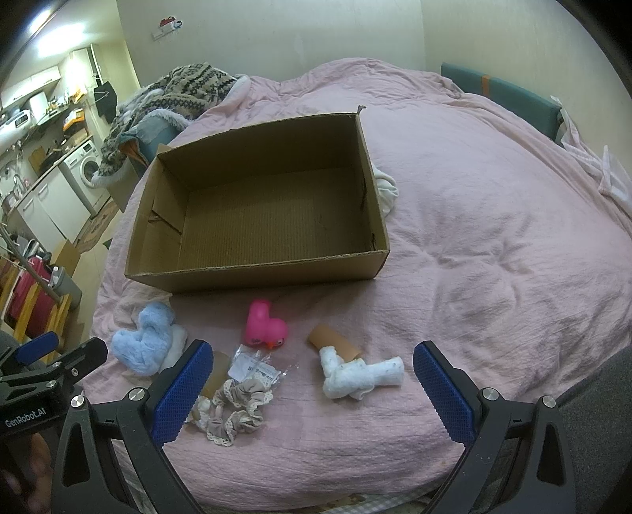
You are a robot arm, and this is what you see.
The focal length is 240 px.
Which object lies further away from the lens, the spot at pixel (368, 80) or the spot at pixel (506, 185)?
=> spot at pixel (368, 80)
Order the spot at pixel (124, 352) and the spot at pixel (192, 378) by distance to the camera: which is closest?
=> spot at pixel (192, 378)
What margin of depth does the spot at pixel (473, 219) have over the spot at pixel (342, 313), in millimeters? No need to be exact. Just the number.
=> 61
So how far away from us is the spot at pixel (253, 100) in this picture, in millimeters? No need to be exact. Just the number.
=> 933
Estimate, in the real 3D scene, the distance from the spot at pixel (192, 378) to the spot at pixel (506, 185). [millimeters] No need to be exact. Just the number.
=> 560
